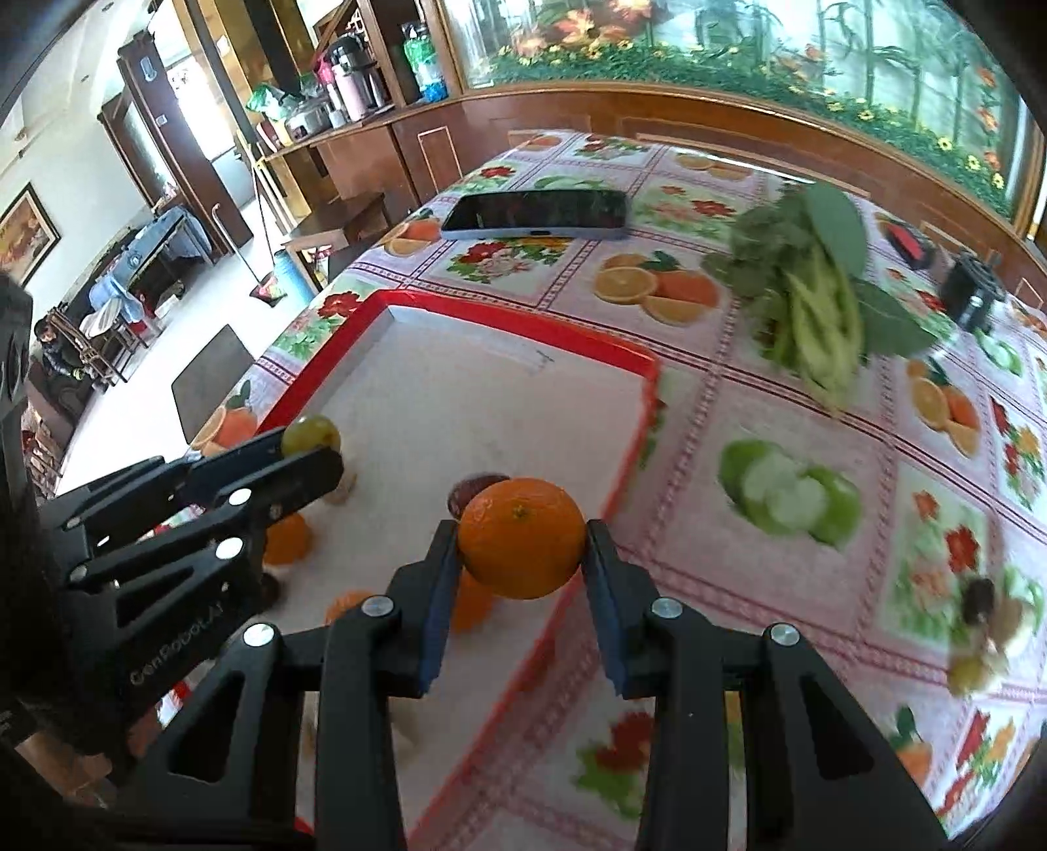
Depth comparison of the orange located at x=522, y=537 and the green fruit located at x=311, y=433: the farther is the green fruit.
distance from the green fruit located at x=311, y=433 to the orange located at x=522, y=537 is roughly 4 in
